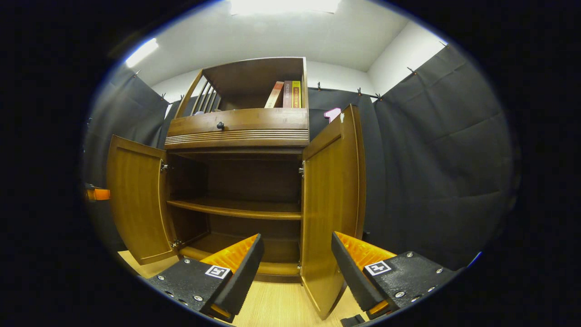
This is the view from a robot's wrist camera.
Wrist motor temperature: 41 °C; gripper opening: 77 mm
Straight-line distance, the spot at 226,120 to the shoe cabinet at 240,136?
10.2 centimeters
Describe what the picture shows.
A wide-angle view shows a brown wooden cabinet with its lower doors open and its shelves bare, some books on top, dark curtains around it, and two gripper fingers in front.
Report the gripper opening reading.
77 mm
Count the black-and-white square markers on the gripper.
Two
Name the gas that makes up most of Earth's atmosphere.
Nitrogen
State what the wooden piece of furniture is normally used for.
Storing things
